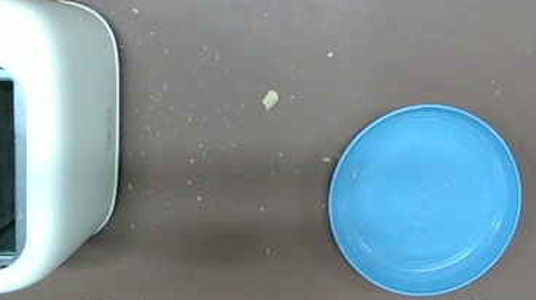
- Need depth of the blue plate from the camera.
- Approximately 59.2 cm.
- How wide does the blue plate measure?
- roughly 19.7 cm
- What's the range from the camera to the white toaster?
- Approximately 39.7 cm.
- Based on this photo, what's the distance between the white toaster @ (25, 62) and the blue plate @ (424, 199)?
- My estimate is 39.2 cm.
